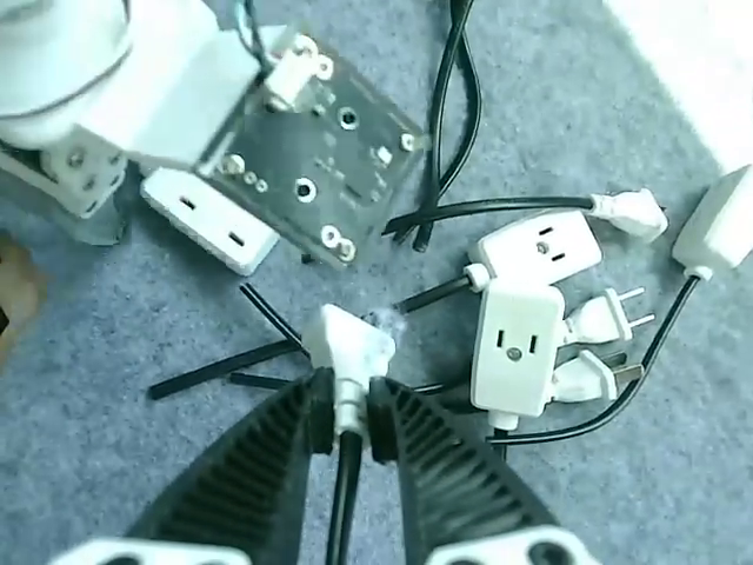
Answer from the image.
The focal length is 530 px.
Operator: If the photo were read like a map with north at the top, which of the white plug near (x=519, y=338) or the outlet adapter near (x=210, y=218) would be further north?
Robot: the outlet adapter
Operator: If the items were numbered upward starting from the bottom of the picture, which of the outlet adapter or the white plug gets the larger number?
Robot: the outlet adapter
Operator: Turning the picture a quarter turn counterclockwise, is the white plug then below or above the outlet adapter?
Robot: above
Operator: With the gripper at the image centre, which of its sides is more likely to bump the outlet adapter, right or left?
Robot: left
